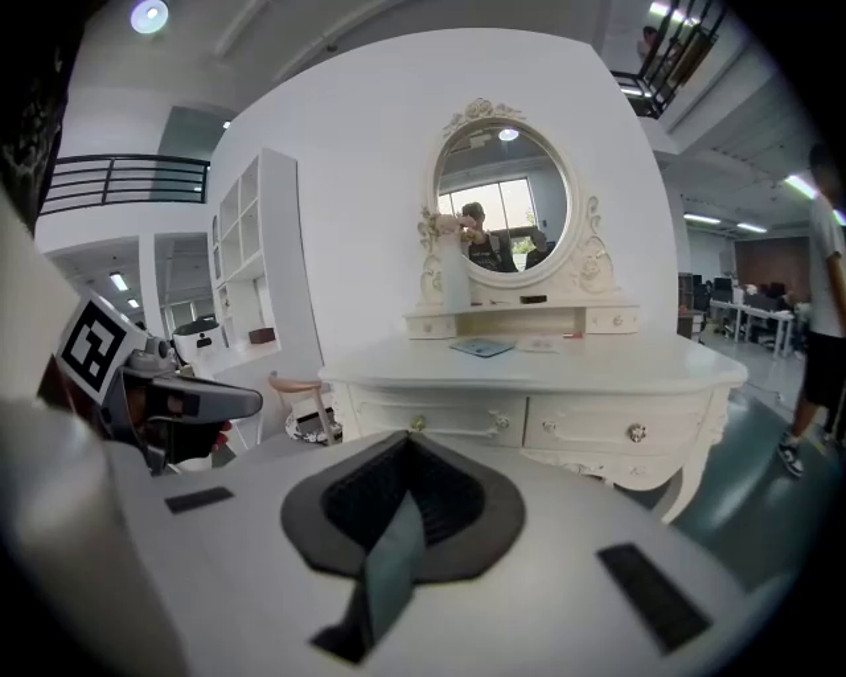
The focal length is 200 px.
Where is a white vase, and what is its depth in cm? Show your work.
Pixel: (454, 266)
Edges: (450, 235), (458, 310)
Size in pixels = sqrt((458 - 450)^2 + (310 - 235)^2) = 75 px
Physical size ≈ 23.6 cm
Distance from the camera = focal length * physical size / size in pixels = 200 * 23.6 / 75 = 62.9 cm
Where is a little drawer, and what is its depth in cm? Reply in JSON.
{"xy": [480, 417], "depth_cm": 34.6}
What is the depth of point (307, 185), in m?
0.874
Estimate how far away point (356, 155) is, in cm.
71.1
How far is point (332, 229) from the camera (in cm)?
86.8
